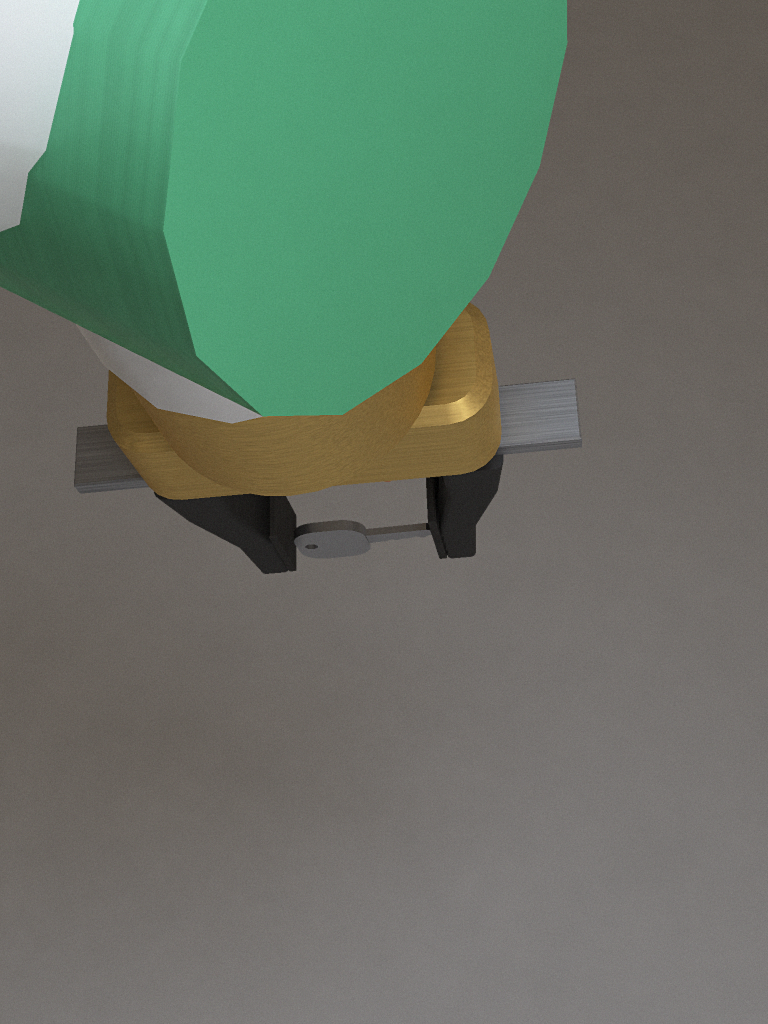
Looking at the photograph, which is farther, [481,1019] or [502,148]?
[481,1019]

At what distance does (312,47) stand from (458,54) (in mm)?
36

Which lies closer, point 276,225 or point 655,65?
point 276,225

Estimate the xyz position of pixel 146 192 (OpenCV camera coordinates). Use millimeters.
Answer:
(-30, -41, 185)

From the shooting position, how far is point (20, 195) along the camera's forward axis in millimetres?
201

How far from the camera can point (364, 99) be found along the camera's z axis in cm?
20.7

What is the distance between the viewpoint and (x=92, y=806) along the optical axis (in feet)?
2.722

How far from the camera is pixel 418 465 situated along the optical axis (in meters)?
0.357

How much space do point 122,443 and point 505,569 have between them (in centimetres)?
69.1

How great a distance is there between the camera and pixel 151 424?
34.5 centimetres

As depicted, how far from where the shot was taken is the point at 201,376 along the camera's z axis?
0.216 meters

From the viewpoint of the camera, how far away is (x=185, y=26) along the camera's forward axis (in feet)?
0.576

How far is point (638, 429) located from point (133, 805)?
0.543m

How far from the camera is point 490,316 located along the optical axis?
1312mm

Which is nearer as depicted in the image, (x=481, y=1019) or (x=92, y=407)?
(x=481, y=1019)

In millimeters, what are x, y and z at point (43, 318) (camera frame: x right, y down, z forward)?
(-302, -171, 1275)

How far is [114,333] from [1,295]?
1.136m
